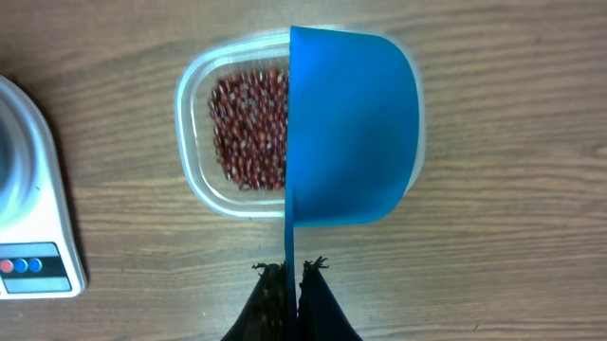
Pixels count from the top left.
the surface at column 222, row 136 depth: 9.0 inches
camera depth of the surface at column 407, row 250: 11.1 inches
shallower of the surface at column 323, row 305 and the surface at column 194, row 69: The surface at column 323, row 305
